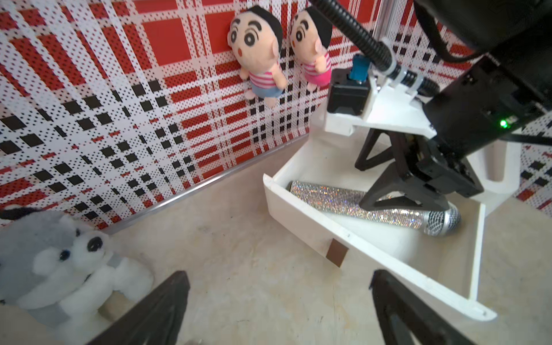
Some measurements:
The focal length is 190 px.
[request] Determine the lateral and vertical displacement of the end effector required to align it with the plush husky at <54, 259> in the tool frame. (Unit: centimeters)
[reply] 29.0 centimeters left; 12.0 centimeters down
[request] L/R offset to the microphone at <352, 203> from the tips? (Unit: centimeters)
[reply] 10.8 centimeters right
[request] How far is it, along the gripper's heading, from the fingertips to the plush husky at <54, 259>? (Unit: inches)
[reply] 4.4 inches
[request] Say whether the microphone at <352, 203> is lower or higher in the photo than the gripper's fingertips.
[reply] higher
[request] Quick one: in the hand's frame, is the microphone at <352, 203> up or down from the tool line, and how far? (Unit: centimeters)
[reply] 8.1 centimeters down
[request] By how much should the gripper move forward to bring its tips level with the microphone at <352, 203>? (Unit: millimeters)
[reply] 171 millimeters
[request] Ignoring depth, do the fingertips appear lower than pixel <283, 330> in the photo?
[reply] no
